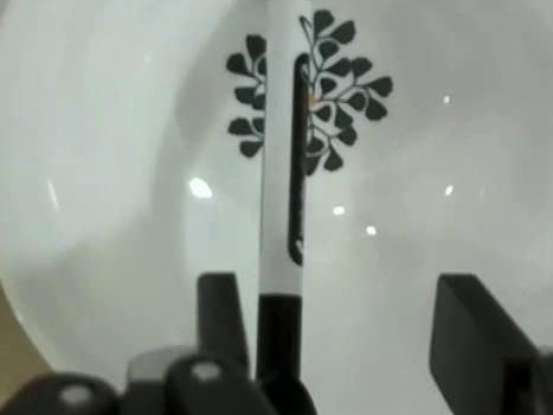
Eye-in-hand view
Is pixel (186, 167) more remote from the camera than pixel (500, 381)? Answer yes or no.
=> yes
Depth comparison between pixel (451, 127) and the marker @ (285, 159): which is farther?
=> pixel (451, 127)
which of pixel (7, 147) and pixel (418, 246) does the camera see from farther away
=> pixel (418, 246)
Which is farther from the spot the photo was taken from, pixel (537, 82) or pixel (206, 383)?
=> pixel (537, 82)
